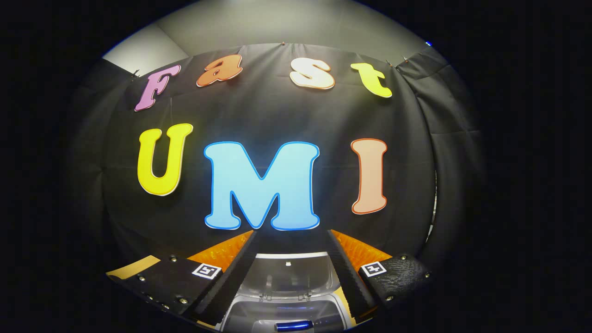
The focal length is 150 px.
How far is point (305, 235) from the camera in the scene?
40.7 centimetres

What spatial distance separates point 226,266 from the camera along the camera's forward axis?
2.83 inches

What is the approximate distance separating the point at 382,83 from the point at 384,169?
0.51 meters

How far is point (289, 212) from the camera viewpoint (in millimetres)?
398

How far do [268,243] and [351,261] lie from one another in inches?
14.78

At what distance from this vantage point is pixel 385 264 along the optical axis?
0.06m

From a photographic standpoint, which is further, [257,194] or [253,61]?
[253,61]

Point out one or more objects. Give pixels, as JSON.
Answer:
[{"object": "blue pop can", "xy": [296, 325]}]

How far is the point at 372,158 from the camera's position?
1.501 ft

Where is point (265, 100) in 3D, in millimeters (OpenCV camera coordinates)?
(-92, -266, 438)

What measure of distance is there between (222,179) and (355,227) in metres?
0.46

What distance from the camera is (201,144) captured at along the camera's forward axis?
0.40 meters

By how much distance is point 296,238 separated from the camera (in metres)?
0.40

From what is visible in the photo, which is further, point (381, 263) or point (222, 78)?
point (222, 78)

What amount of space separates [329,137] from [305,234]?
0.35 m

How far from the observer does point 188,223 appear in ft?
1.21

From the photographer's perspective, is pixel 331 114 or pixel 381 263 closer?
pixel 381 263

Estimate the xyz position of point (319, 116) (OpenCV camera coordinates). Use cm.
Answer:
(8.6, -19.8, 45.0)
